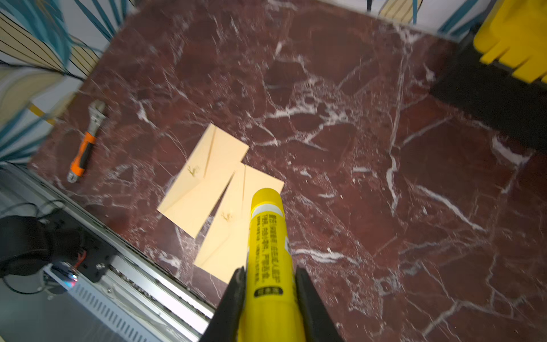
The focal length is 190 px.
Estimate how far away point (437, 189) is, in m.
0.37
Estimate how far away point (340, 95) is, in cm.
43.5
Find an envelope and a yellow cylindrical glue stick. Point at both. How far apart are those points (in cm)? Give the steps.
Envelope: at (192, 196), depth ≈ 42.9 cm
Yellow cylindrical glue stick: at (270, 321), depth ≈ 6.4 cm
Difference in the image plane ≈ 17.1 cm
Depth difference = 42.9 - 6.4 = 36.5 cm
Total distance = sqrt(difference in the image plane^2 + depth difference^2) = sqrt(17.1^2 + 36.5^2) = 40.3 cm
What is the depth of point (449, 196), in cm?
36.9
